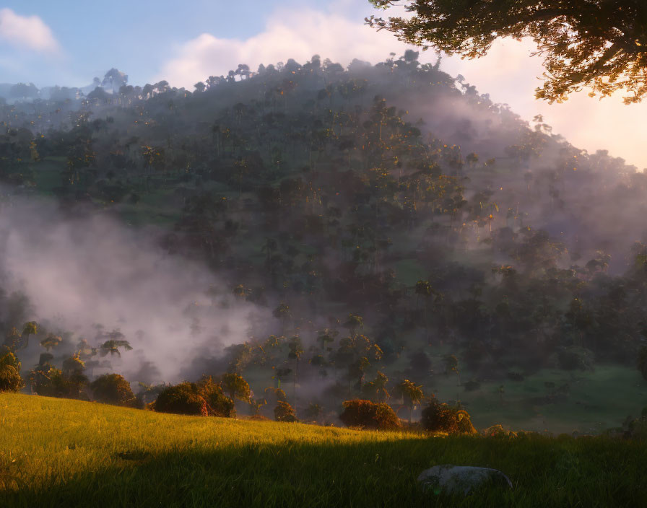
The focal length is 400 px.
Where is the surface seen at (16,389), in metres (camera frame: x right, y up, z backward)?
(-22.27, -9.84, -29.33)

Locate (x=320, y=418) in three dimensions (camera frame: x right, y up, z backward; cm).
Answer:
(-61, -3077, -7562)

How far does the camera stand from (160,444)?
287 inches

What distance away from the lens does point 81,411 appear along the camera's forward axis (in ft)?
50.4

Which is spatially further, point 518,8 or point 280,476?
point 518,8

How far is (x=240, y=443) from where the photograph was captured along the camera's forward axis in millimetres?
7559

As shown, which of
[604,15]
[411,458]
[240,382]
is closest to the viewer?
[411,458]

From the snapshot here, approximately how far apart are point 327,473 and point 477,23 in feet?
43.1

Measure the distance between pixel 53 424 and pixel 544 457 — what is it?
11.5 metres

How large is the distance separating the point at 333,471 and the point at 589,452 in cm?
542

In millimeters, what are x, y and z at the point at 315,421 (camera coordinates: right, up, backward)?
(-1370, -30201, -72938)

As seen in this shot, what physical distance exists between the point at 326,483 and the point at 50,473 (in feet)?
10.7

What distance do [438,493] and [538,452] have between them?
14.1 ft

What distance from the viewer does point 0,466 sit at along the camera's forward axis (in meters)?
5.21

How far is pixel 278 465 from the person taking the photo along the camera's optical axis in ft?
18.7

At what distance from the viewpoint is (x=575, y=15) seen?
1130 cm

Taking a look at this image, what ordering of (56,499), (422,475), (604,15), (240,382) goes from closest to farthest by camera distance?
(56,499), (422,475), (604,15), (240,382)

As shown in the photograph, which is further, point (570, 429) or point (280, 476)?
point (570, 429)

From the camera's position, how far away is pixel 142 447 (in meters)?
7.11

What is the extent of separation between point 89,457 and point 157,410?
27469mm

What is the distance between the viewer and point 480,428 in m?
68.2

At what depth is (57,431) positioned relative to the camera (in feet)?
29.2

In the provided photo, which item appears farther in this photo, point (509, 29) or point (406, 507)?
point (509, 29)
